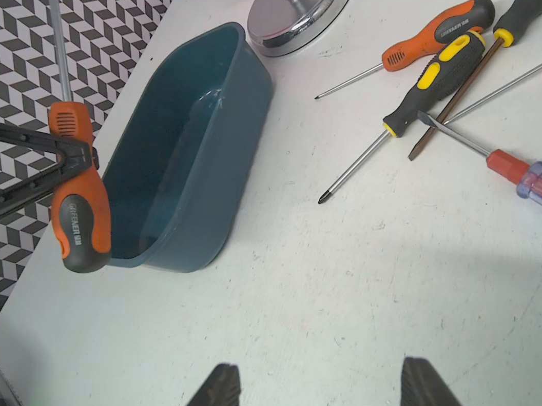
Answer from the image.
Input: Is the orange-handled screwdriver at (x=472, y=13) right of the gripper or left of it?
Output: Right, judging by the image.
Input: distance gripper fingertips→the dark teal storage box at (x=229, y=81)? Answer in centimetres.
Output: 24.8 centimetres away.
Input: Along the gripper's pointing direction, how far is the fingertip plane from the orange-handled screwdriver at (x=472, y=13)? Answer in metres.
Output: Around 0.192 metres forward.
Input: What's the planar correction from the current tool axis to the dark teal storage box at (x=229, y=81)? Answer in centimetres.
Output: You'd move 6.0 centimetres left and 2.2 centimetres up.
